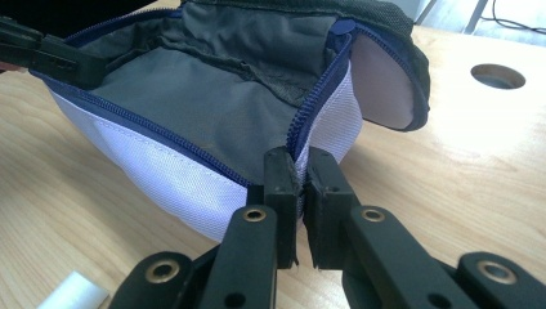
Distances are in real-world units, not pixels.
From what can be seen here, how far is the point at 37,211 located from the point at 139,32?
0.550 feet

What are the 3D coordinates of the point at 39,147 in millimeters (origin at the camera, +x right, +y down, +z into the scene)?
(-233, -8, 278)

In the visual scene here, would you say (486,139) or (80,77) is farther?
(486,139)

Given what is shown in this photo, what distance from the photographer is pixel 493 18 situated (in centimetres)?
180.1

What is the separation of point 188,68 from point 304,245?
6.22 inches

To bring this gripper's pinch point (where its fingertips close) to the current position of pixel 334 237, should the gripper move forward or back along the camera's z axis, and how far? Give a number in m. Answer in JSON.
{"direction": "back", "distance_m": 0.035}

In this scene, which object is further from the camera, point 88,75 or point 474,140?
point 474,140

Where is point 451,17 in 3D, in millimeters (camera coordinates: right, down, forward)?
(1249, -959, 1927)

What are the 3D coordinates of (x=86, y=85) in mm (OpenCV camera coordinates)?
(-140, -53, 209)

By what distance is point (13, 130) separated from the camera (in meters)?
0.30

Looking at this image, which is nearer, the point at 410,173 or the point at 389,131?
the point at 410,173

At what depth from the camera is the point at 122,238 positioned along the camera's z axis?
0.20 meters

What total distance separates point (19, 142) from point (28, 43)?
15.2cm

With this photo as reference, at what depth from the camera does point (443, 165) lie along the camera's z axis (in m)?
0.22

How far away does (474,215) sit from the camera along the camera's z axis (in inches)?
7.62

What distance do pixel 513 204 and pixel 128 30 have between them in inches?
12.56

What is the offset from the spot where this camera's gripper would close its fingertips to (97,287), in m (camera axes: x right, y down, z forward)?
(-0.111, 0.069, 0.049)

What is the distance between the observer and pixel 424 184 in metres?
0.21

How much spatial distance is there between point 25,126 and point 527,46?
0.58m

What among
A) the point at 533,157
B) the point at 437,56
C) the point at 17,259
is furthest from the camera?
the point at 437,56

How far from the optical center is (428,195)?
0.681 feet

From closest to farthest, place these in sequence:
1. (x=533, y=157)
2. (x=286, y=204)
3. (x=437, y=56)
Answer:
(x=286, y=204), (x=533, y=157), (x=437, y=56)

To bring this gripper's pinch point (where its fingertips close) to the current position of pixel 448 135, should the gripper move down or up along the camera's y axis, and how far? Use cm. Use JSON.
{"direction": "up", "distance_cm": 2.5}

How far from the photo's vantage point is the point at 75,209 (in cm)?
22.4

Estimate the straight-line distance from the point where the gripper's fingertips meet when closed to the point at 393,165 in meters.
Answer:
0.15

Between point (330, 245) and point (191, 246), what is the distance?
14.3 cm

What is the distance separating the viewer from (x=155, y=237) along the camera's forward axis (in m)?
0.20
